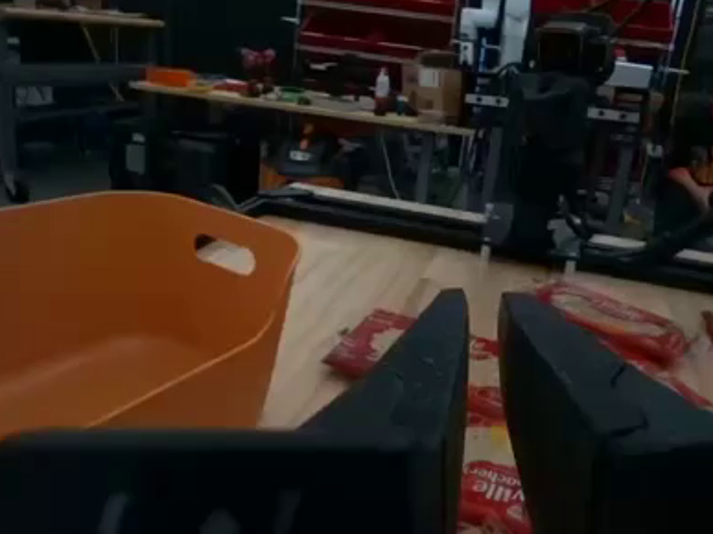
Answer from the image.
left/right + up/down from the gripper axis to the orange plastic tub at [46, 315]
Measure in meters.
0.279 m to the left and 0.146 m down
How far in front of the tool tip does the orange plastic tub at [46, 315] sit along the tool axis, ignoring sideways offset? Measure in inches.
about 10.2 in
